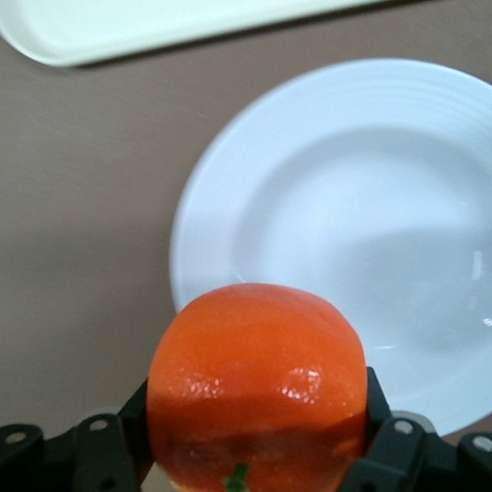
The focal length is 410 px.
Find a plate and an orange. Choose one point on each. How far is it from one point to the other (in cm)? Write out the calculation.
Plate: pixel (391, 189), depth ≈ 22.9 cm
Orange: pixel (258, 375), depth ≈ 11.7 cm
Gap in the image plane ≈ 9.4 cm
Depth gap = 22.9 - 11.7 = 11.2 cm
Total distance = √(gap in the image plane² + depth gap²) = √(9.4² + 11.2²) = 14.6 cm
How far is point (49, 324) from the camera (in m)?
0.27
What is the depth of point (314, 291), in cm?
24.6
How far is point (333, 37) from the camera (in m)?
0.22
